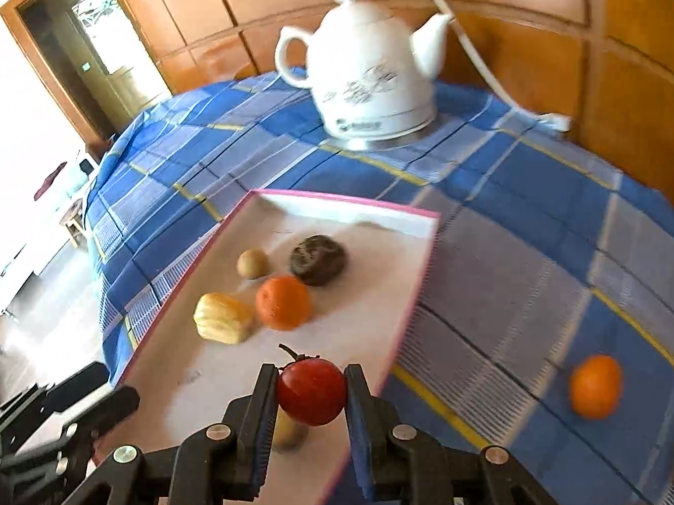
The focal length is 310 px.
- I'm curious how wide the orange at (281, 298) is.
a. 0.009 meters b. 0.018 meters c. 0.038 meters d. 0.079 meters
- c
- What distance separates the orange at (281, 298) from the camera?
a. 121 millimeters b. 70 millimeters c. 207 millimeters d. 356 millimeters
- c
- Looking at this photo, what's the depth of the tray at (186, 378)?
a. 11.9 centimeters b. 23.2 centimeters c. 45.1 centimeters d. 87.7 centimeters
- b
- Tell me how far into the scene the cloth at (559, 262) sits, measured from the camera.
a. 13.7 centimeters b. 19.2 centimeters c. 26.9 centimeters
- b
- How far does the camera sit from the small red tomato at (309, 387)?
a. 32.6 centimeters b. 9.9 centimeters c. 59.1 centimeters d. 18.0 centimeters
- b
